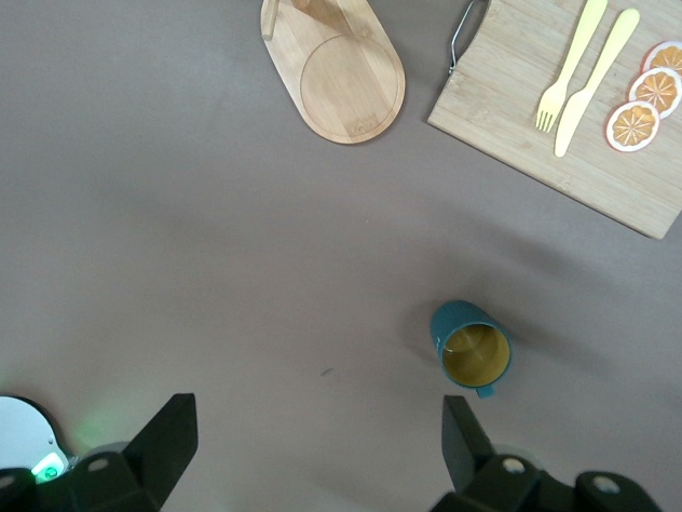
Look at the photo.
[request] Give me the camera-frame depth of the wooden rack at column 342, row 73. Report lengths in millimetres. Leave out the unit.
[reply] 515
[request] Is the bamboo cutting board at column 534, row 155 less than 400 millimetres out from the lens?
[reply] No.
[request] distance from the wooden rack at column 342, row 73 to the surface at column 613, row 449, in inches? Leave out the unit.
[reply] 25.0
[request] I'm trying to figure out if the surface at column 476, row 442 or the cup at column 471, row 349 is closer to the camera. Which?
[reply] surface at column 476, row 442
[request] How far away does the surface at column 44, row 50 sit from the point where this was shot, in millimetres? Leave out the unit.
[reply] 542
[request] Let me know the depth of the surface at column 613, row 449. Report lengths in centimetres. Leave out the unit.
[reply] 58.2
